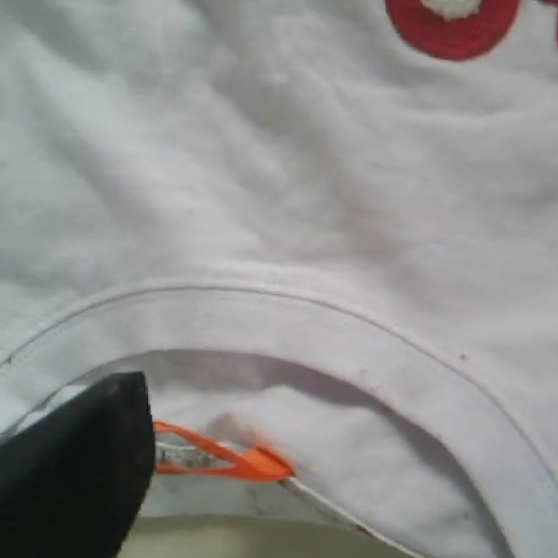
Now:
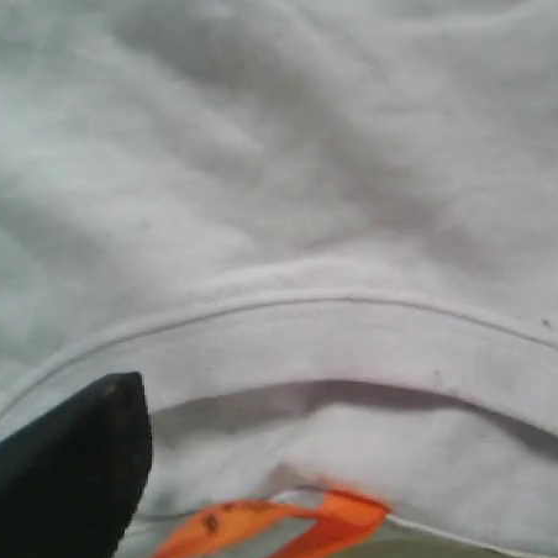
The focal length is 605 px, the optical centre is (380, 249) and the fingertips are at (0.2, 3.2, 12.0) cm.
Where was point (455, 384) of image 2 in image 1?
[376, 384]
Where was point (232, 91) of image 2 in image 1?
[276, 135]
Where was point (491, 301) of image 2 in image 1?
[425, 330]
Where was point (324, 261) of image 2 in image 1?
[308, 270]
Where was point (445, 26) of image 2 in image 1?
[437, 119]
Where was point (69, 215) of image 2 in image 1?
[143, 194]
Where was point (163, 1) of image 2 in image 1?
[245, 66]
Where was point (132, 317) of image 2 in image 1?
[161, 276]
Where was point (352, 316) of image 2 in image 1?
[316, 315]
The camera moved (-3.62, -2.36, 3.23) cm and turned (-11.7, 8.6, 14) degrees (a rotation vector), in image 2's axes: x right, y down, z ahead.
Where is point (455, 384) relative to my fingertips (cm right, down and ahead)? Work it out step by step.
Match in image 1: (376, 384)
Lens distortion: small
With the camera's turn undone = (376, 384) rotated by (11.7, -8.6, -14) degrees = (304, 268)
Disparity in x = 304 - 455 = -151 px
Pixels from centre = 304 - 380 = -76 px
Depth = (focal length * move right - pixels from centre * move ahead) / disparity = (605 * (-3.62) - (-76) * 3.23) / (-151) = (-2190.1 - (-245.48)) / (-151) = -1944.62 / (-151) = 12.9 cm
Right of the camera = (x - centre x) * depth / focal length = (455 - 380) * 12.9 / 605 = 1.6 cm
Down from the camera = (y - centre y) * depth / focal length = (384 - 249) * 12.9 / 605 = 2.9 cm
From the fingertips = (right, down, depth) - fingertips = (1.6, 2.9, 12.9) - (0.2, 3.2, 12.0) = (1.4, -0.3, 0.9) cm
Between the fingers? maybe
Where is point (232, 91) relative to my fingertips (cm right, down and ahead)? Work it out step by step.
Match in image 1: (276, 135)
Lens distortion: small
With the camera's turn undone = (276, 135) rotated by (11.7, -8.6, -14) degrees = (127, 37)
Disparity in x = 127 - 232 = -105 px
Pixels from centre = 127 - 380 = -253 px
Depth = (focal length * move right - pixels from centre * move ahead) / disparity = (605 * (-3.62) - (-253) * 3.23) / (-105) = (-2190.1 - (-817.19)) / (-105) = -1372.91 / (-105) = 13.1 cm
Right of the camera = (x - centre x) * depth / focal length = (232 - 380) * 13.1 / 605 = -3.2 cm
Down from the camera = (y - centre y) * depth / focal length = (91 - 249) * 13.1 / 605 = -3.4 cm
From the fingertips = (right, down, depth) - fingertips = (-3.2, -3.4, 13.1) - (0.2, 3.2, 12.0) = (-3.4, -6.6, 1.1) cm
Between the fingers? no
